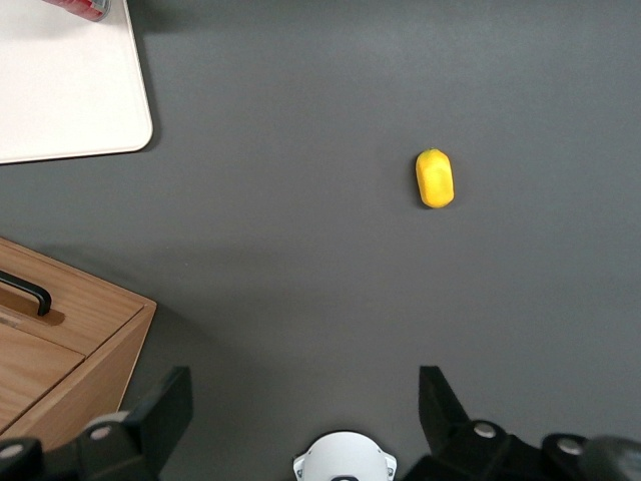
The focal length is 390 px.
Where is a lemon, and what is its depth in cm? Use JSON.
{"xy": [436, 177], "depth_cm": 51.5}
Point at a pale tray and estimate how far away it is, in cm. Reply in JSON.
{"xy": [61, 100], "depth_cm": 53.0}
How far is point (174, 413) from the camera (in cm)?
12.6
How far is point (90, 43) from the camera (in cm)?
50.9
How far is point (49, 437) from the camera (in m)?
0.42
